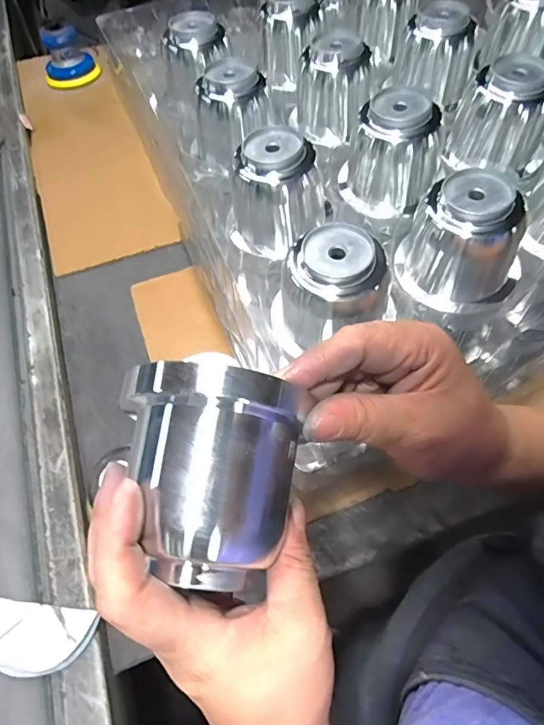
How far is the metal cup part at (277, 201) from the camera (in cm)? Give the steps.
Edges: (276, 125), (276, 261)
True size ≈ 10.8 cm
Size in pixels = 261 − 125 = 136 px
Focal length ≈ 460 px
Distance = focal length × true size / size in pixels = 460 × 10.8 / 136 = 36.5 cm
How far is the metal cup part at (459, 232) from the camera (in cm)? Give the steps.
Edges: (500, 173), (428, 307)
True size ≈ 10.7 cm
Size in pixels = √((500 − 428)² + (307 − 173)²) = 152 px
Distance = focal length × true size / size in pixels = 460 × 10.7 / 152 = 32.4 cm
